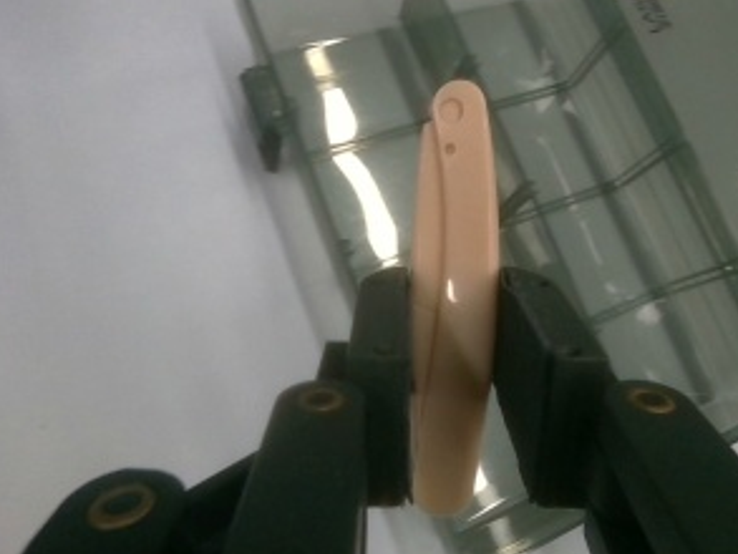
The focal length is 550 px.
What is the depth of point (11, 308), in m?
0.176
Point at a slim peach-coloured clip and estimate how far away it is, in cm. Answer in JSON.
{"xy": [457, 215], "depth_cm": 8.5}
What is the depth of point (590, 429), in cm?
7.2
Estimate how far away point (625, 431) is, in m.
0.062
